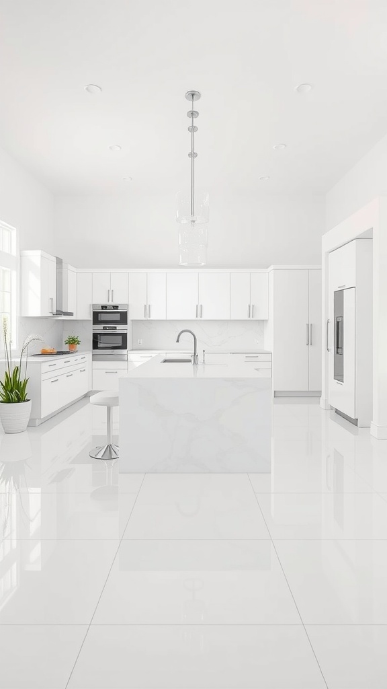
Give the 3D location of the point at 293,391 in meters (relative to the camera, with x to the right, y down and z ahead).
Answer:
(1.61, 0.76, 7.53)

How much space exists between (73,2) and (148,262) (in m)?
4.88

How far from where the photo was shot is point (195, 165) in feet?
21.1

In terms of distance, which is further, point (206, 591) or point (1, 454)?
point (1, 454)

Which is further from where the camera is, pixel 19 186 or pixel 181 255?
pixel 19 186

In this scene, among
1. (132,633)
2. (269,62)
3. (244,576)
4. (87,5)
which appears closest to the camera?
(132,633)

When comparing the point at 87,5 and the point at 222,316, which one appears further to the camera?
the point at 222,316

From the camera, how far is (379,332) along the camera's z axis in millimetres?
4688

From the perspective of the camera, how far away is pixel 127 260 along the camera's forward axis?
8078 millimetres

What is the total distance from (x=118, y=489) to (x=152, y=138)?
4.15 meters

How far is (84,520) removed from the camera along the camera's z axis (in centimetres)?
262

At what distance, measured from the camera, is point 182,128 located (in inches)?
206

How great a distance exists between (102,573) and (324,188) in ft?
22.9

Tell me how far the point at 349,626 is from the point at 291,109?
184 inches

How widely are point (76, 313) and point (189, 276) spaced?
6.38 ft

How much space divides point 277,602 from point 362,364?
151 inches

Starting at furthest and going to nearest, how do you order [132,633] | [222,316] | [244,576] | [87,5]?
[222,316]
[87,5]
[244,576]
[132,633]

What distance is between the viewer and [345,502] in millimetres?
2904

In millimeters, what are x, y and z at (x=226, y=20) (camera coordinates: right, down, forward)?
(248, -2416, 3477)

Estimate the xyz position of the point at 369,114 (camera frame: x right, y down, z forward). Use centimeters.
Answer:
(186, -242, 492)

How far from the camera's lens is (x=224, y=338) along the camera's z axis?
806 cm

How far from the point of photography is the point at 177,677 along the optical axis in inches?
56.1

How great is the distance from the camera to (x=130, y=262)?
26.5 ft
